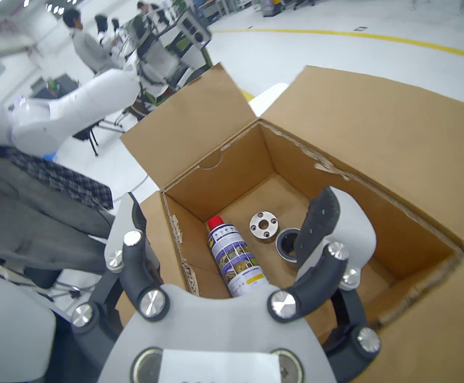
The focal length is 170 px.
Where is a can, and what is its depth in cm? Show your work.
Position in the image: (236, 257)
Endpoints: (215, 262), (248, 246)
Apparent size = √((248 − 215)² + (262 − 246)²) = 37 px
True size ≈ 6.3 cm
Distance from the camera = focal length × true size ÷ apparent size = 170 × 6.3 ÷ 37 = 28.9 cm
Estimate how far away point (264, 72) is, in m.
1.956
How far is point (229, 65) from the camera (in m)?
2.488
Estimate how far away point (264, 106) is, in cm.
59.7
